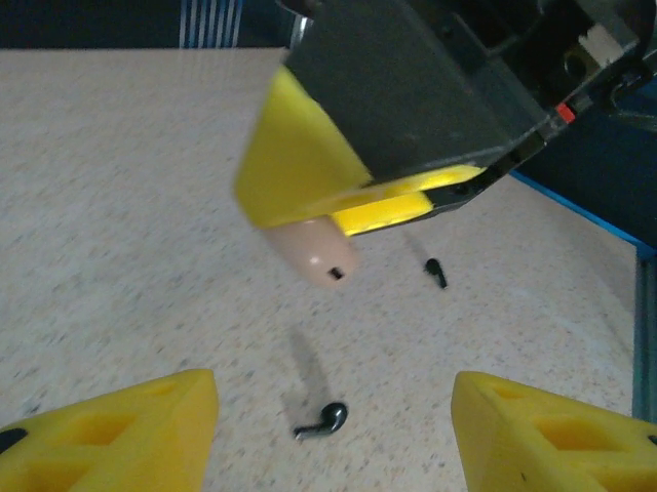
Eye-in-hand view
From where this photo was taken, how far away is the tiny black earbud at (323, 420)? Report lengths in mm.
about 226 mm
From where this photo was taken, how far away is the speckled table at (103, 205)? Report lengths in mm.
about 308 mm
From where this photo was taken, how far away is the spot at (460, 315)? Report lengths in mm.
about 336 mm
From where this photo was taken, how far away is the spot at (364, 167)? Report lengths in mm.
about 89 mm
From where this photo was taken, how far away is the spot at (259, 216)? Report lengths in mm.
about 109 mm
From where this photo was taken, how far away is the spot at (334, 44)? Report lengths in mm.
about 90 mm
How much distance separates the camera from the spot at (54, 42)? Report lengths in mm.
about 482 mm
